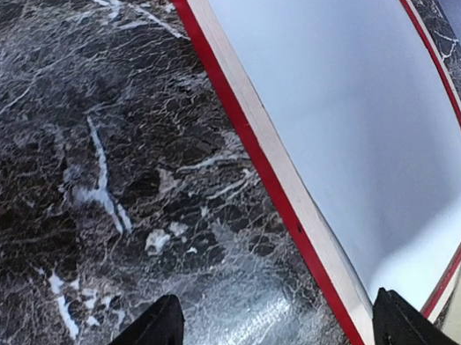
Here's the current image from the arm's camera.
Is 13 inches more than the distance from the fingertips to the white sheet at pixel (325, 40)? Return a boolean.
Answer: True
